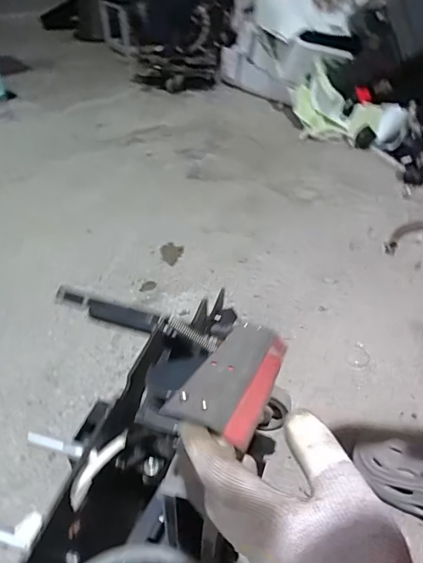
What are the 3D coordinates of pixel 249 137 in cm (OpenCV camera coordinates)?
(17.3, -56.8, 206.9)

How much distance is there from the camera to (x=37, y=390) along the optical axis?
3.115 ft

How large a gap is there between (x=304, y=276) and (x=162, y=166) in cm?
80.0

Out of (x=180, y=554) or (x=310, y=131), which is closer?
(x=180, y=554)

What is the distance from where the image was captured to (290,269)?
4.319 ft

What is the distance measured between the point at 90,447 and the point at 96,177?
1396 mm

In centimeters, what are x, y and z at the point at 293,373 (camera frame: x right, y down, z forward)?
(19.2, 22.2, 98.1)

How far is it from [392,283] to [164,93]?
162.3 cm

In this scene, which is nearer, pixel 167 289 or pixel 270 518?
pixel 270 518

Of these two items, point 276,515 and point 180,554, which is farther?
point 180,554

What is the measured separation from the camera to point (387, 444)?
72.8 cm

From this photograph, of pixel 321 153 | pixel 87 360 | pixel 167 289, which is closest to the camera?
pixel 87 360

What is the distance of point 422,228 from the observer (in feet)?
4.782

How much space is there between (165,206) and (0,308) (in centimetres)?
64.0

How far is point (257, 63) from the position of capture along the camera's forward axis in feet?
7.566

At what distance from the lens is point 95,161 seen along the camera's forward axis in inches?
68.18

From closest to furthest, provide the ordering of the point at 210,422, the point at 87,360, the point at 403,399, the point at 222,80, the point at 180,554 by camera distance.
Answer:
the point at 210,422 → the point at 180,554 → the point at 403,399 → the point at 87,360 → the point at 222,80

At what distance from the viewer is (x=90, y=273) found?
1282 mm

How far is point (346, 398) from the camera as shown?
2.933 feet

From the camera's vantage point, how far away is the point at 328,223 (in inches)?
58.16

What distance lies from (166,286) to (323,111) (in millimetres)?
1209

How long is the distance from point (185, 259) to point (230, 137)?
0.894m

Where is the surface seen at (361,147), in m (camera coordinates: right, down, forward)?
(0.629, -0.511, 1.966)
